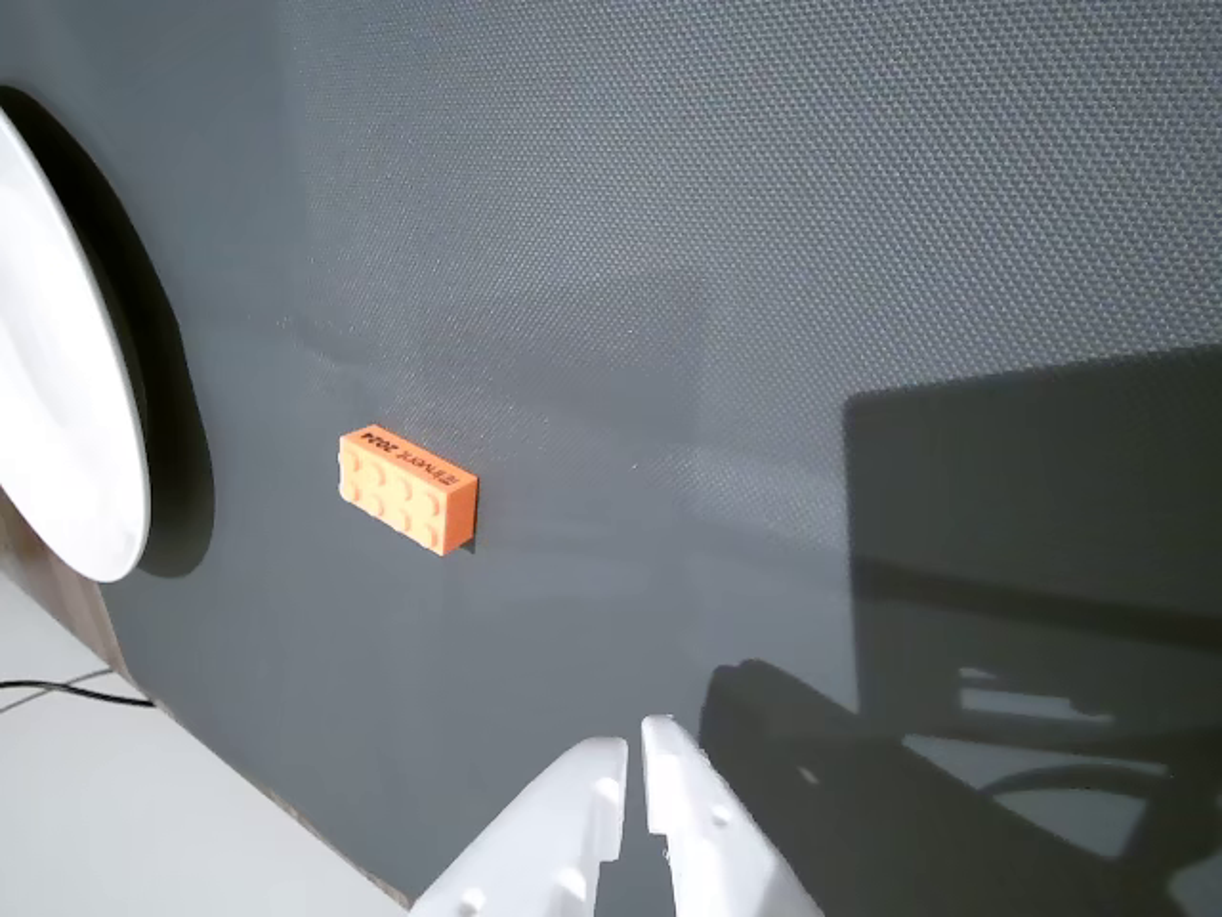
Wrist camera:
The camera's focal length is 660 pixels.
What's the span of the lego block at pixel 407,484 along its longest direction? Measure in mm. Format: JSON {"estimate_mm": 39}
Planning a pinch grasp on the lego block at pixel 407,484: how wide is it? Measure in mm. Format: JSON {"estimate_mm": 20}
How far back from the lens is the lego block at pixel 407,484? Measure in mm. Format: JSON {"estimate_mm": 154}
For the log: distance between the lego block at pixel 407,484 and the plate at pixel 67,383? Measure in mm. Format: JSON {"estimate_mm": 193}
What depth would a depth sensor at the camera report for the plate at pixel 67,383? Measure in mm. Format: JSON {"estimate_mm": 259}
